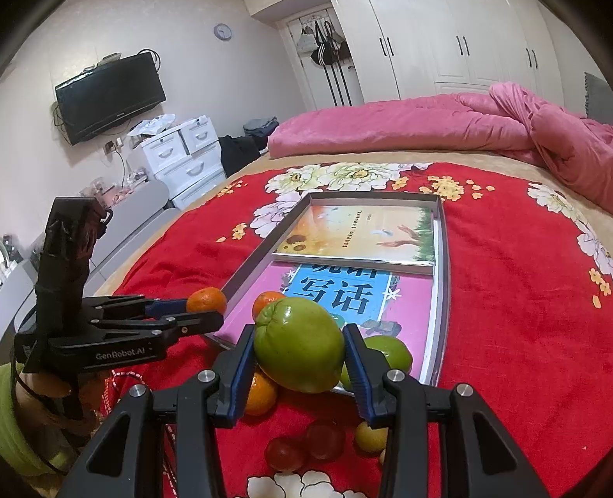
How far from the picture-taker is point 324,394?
165 mm

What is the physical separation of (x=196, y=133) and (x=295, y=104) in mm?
2050

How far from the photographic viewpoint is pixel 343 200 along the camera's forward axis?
1.304 ft

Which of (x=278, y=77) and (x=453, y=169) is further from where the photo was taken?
(x=278, y=77)

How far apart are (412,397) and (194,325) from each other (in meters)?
0.158

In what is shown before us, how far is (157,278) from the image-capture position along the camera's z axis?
371mm

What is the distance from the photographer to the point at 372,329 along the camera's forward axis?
20.2 centimetres

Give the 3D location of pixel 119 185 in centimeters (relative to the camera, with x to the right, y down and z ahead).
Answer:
(-110.9, -40.9, 107.0)

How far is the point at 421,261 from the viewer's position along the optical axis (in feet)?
0.778

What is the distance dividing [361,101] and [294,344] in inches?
134.66

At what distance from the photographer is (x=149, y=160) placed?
1.100 metres

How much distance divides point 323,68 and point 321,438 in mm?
3617

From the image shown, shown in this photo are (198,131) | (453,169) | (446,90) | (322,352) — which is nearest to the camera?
(322,352)

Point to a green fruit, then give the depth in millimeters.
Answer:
(299, 344), 87 millimeters

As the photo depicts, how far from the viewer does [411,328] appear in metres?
0.192

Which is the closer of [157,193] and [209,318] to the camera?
[209,318]

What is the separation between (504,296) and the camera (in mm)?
176

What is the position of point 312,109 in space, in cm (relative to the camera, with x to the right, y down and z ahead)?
(9.9, -206.2, 310.0)
